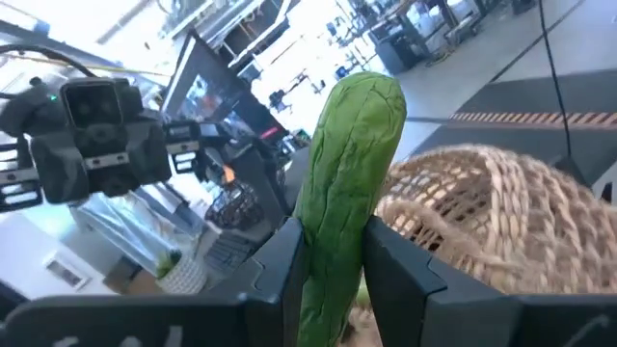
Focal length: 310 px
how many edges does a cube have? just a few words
12 edges
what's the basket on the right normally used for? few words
holding or carrying things
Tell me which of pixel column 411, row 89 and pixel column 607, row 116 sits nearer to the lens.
Pixel column 607, row 116.
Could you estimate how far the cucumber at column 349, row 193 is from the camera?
9.9 cm.
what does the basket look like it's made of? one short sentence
It looks like woven wicker or a similar natural fiber.
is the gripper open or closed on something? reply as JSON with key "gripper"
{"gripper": "closed"}
